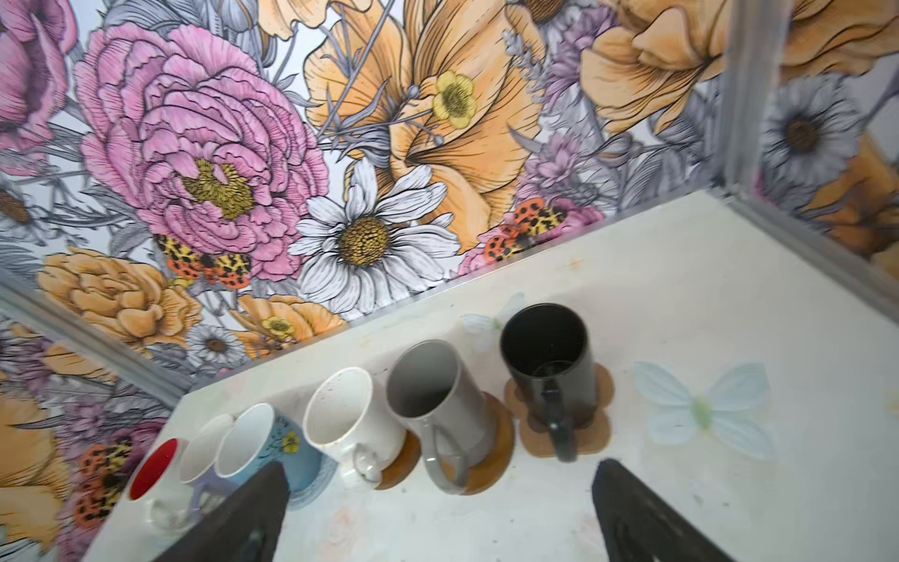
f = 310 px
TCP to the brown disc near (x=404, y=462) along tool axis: 0.19 m
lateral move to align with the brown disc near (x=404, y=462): Left 0.04 m
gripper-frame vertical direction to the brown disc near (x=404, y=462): Down
